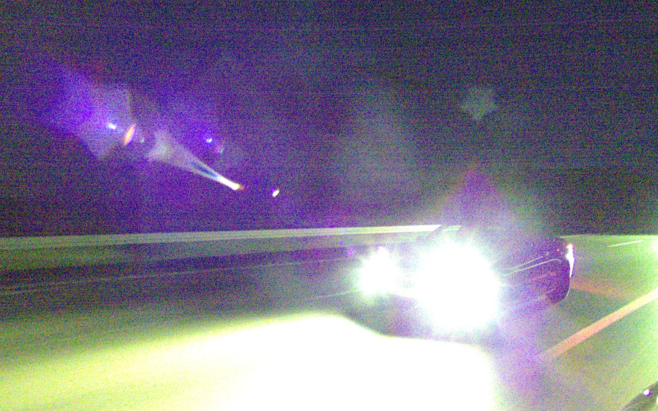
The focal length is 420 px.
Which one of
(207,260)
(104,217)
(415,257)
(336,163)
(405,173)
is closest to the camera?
(415,257)

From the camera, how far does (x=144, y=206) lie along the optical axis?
16.5 meters

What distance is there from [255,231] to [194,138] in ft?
15.6

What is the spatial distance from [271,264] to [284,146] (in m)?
8.48

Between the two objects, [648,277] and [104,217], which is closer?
[648,277]

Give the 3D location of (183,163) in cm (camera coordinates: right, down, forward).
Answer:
(-659, -182, 1839)

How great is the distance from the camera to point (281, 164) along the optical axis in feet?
62.3

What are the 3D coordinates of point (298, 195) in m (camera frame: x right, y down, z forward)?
(-1.55, -0.47, 20.58)

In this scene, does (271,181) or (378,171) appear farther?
(378,171)

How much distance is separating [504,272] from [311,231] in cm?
1198

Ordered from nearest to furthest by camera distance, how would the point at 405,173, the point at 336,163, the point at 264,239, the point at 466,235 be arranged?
the point at 466,235
the point at 264,239
the point at 336,163
the point at 405,173

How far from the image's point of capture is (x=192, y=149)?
62.0 feet

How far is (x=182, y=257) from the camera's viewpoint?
1334 centimetres

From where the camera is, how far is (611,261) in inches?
523

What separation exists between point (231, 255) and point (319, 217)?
301 inches

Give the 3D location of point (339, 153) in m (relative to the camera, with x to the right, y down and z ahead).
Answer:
(0.56, -2.96, 24.64)

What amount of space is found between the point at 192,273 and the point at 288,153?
39.9ft

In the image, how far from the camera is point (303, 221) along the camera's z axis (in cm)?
2009

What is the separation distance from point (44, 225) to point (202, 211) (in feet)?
24.7

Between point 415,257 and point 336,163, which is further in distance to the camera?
point 336,163

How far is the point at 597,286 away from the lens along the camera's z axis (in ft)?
29.1

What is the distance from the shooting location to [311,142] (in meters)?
18.3

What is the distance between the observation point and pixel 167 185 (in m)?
17.6
